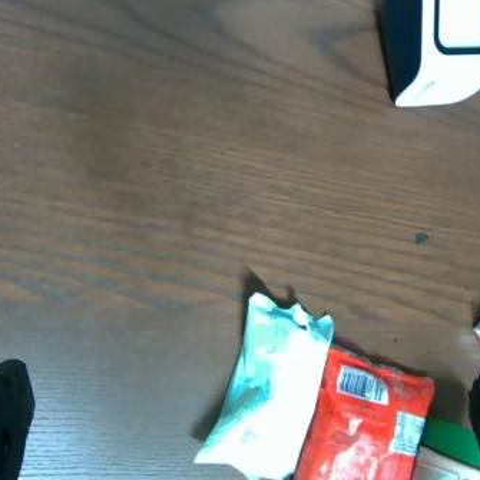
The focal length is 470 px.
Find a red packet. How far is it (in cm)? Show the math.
Location: (376, 400)
Opposite edges: (316, 413), (418, 442)
Size in pixels = √((418 - 316)² + (442 - 413)²) = 106 px
Physical size ≈ 8.7 cm
Distance = focal length · physical size / size in pixels = 470 · 8.7 / 106 = 38.6 cm
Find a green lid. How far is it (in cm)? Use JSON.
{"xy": [449, 439], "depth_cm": 37.9}
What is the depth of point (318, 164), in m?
0.410
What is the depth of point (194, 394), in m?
0.351
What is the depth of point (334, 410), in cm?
35.8
